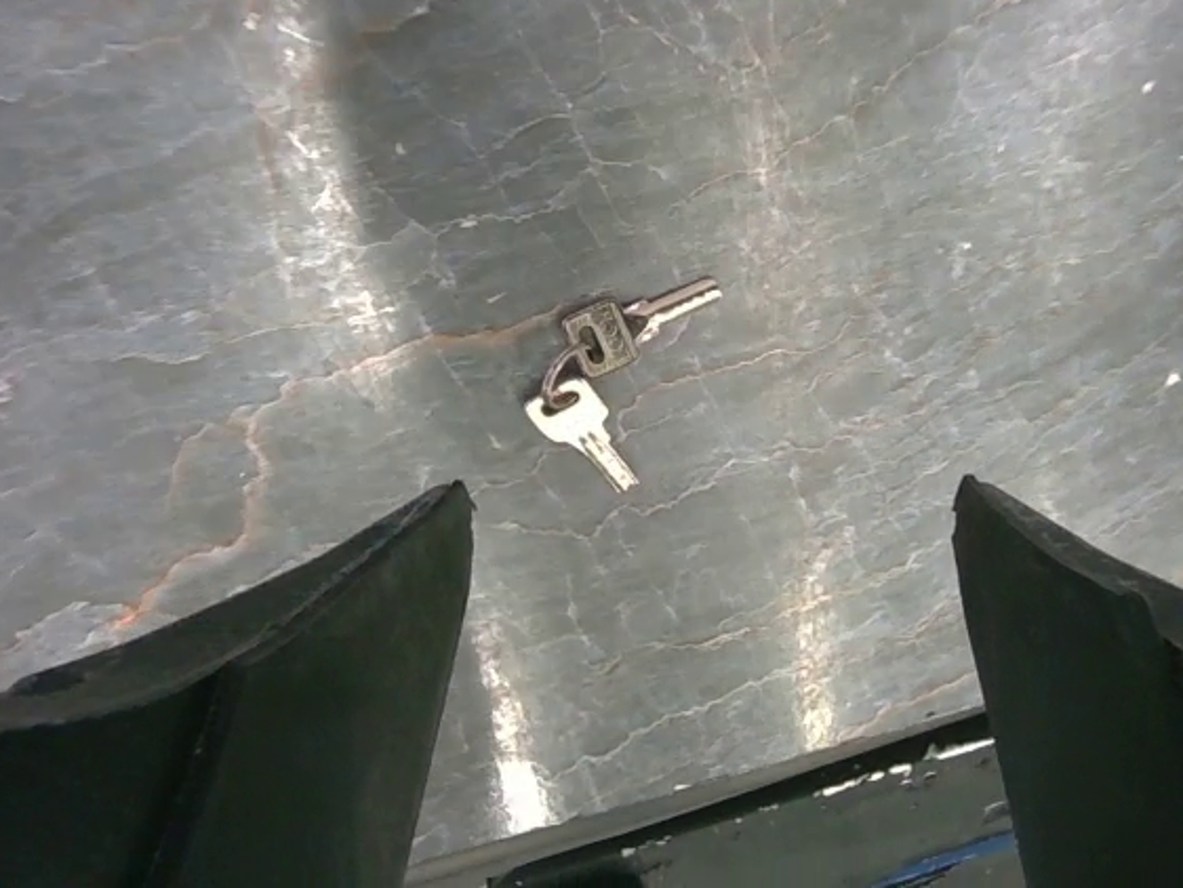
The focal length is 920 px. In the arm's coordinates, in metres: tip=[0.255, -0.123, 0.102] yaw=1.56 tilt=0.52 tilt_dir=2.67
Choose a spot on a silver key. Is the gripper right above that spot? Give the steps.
Silver key: pixel (571, 424)
Where the gripper would land: (625, 313)
Offset right in the image ≈ -0.016 m
Offset up in the image ≈ -0.030 m
Image right, in the arm's axes = (cos(yaw), sin(yaw)) = (cos(1.56), sin(1.56)) = (0.011, 1.000)
Image up, in the arm's axes = (-sin(yaw), cos(yaw)) = (-1.000, 0.011)
Move = offset right × image right + offset up × image up = -0.016 × (0.011, 1.000) + (-0.030) × (-1.000, 0.011) = (0.030, -0.016) m
New position = tip + move = (0.255, -0.123) + (0.030, -0.016) = (0.285, -0.139) m
Distance to move = √(0.030² + (-0.016)²) = 0.034 m
Lined up (within 0.02 m)? 0.034 ≥ 0.02, so no
